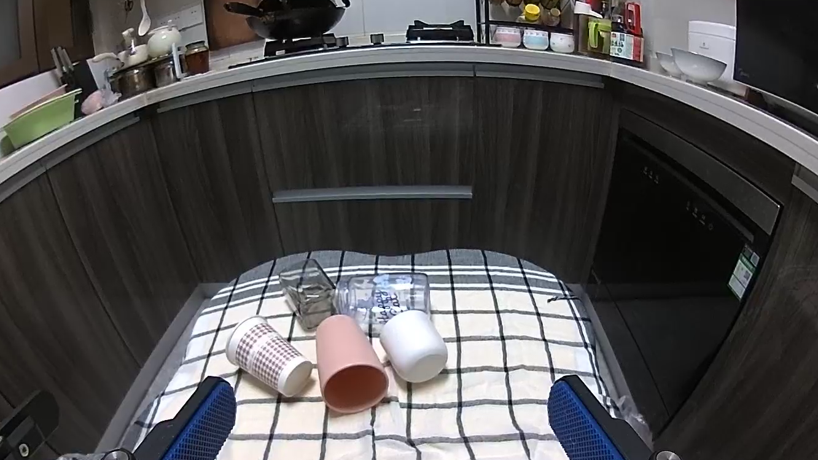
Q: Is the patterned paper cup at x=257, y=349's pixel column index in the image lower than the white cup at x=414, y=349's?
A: yes
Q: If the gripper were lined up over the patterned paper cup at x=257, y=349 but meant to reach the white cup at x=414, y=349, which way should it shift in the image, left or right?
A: right
